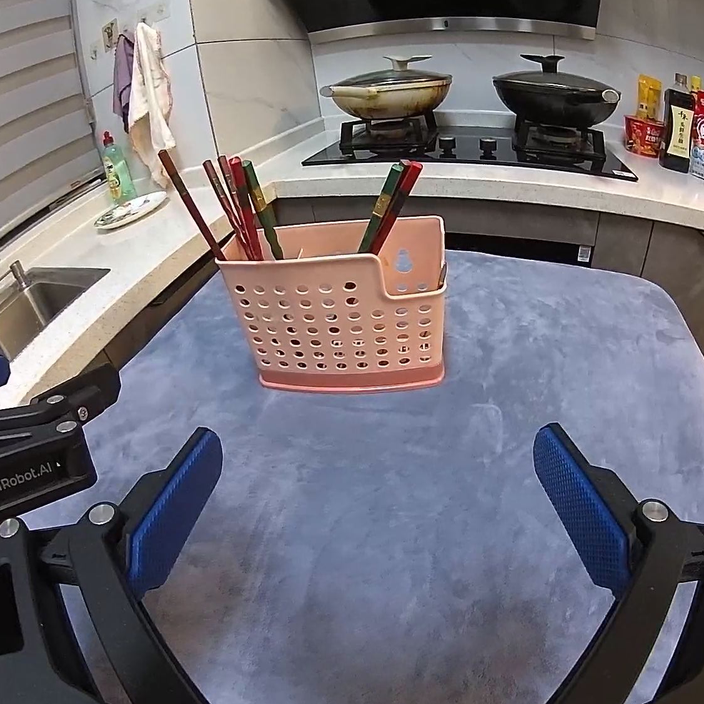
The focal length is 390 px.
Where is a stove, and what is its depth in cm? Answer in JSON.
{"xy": [530, 144], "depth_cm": 82.2}
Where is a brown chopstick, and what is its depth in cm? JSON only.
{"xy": [165, 158], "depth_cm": 23.5}
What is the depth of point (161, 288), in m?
0.528
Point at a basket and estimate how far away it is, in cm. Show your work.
Position in the image: (329, 319)
Opposite edges: (237, 313), (444, 301)
Size in pixels = √((444 − 237)² + (313 − 301)²) = 207 px
Actual size ≈ 17.8 cm
Depth = focal length × actual size / size in pixels = 390 × 17.8 / 207 = 33.5 cm
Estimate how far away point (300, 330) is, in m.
0.326
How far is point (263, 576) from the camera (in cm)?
22.8
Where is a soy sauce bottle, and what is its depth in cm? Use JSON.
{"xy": [679, 147], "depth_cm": 69.2}
